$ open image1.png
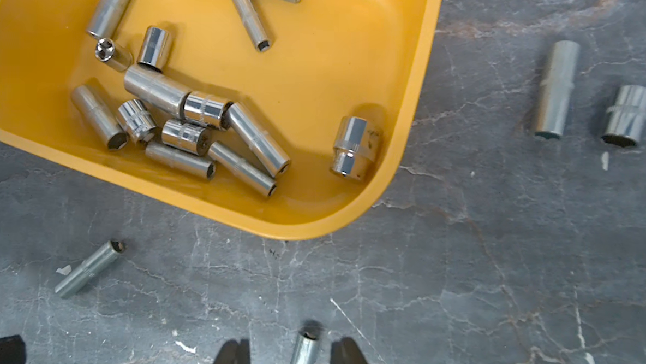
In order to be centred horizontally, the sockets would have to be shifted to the right.
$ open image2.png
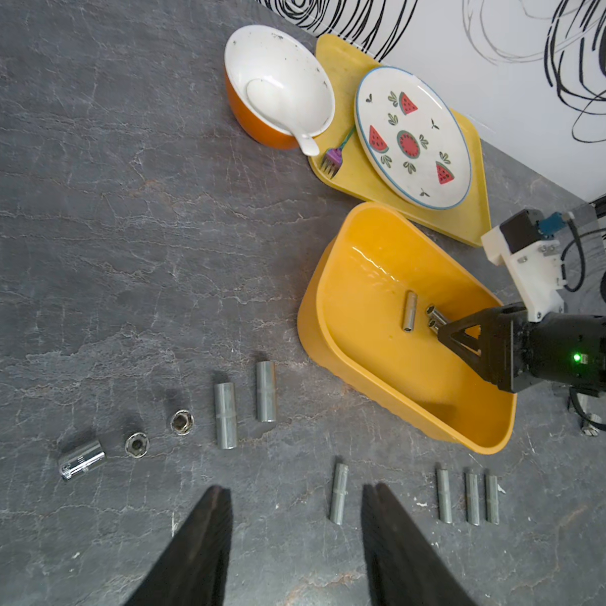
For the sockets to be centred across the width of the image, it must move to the left.
